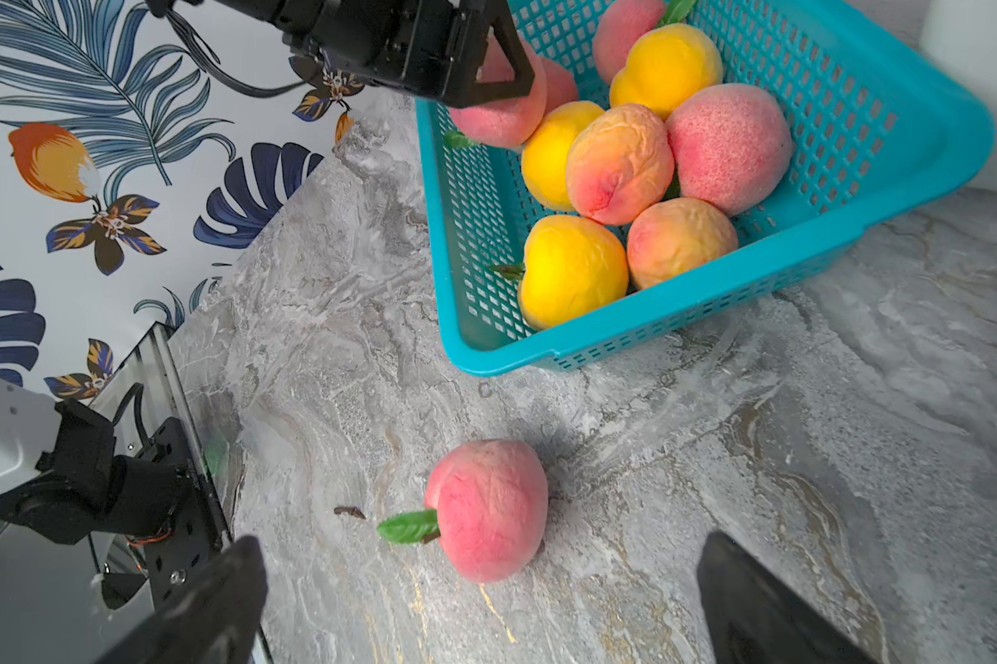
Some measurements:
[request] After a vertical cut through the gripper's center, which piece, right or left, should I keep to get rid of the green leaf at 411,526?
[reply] right
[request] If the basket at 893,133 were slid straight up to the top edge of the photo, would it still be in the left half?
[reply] no
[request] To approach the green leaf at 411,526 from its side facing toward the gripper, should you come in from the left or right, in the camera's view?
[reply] right
